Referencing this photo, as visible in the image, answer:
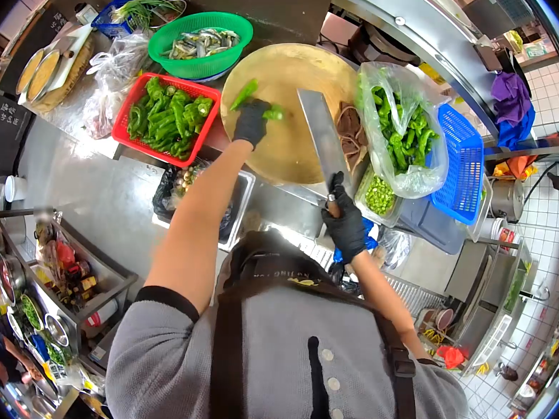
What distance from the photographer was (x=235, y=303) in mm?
219

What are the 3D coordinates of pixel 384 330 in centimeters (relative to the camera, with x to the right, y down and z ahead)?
(12.3, 14.2, 20.9)

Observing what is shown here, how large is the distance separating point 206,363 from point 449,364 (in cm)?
241.8

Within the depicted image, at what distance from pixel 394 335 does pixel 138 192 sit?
162.7 centimetres

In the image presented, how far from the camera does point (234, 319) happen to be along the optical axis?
7.75 inches

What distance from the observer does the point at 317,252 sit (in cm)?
144.5

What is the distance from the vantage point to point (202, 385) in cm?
12.1

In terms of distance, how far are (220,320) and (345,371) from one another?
12.9cm

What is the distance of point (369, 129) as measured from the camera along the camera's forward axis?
1.574ft

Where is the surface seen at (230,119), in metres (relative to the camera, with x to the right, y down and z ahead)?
(-0.126, -0.230, 0.523)

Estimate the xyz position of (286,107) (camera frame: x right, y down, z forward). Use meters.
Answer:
(0.019, -0.268, 0.533)

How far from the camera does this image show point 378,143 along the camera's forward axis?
1.549 feet

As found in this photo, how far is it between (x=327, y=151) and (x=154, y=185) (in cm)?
128.4

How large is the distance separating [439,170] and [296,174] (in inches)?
15.98

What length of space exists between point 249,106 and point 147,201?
3.964 feet

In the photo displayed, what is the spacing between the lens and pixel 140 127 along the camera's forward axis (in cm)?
53.6

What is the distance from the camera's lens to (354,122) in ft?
1.769

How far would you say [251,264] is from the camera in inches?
20.12
